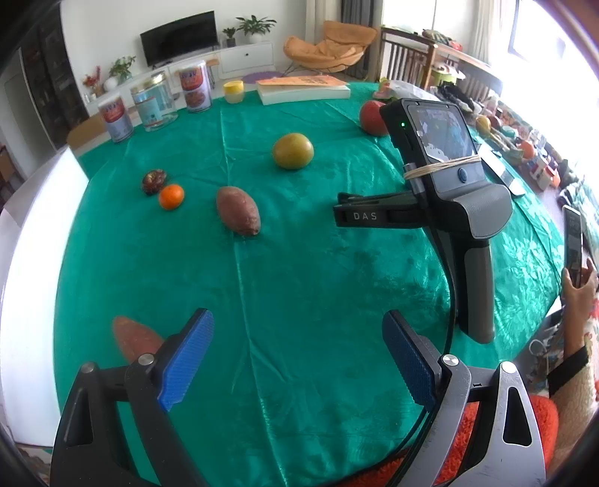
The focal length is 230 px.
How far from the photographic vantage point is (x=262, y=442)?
0.443 ft

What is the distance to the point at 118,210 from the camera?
0.274m

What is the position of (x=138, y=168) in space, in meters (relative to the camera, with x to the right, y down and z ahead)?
(-0.285, -0.144, 0.328)

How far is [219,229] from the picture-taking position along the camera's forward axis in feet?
0.816

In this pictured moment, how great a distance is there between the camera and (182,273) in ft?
0.719

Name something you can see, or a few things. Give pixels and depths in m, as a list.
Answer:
- tangerine [171,196]: 0.254 m
- dark dried fruit [154,181]: 0.277 m
- pear [293,151]: 0.274 m
- apple [373,118]: 0.329 m
- green tablecloth [300,270]: 0.221 m

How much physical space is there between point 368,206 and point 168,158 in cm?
34.3

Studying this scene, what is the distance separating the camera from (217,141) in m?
0.354

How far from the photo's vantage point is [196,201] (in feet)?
0.901

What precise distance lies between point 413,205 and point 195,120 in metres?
0.470

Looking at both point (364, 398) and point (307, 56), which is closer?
point (364, 398)

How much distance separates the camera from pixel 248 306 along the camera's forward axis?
0.201 m

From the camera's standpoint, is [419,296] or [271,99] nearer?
[419,296]

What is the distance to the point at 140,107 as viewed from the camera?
0.354 meters

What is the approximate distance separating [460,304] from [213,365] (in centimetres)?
22.6

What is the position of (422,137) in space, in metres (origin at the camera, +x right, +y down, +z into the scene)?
(0.089, -0.078, 0.133)

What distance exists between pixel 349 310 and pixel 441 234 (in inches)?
4.06

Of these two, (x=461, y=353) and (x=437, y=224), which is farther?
(x=461, y=353)
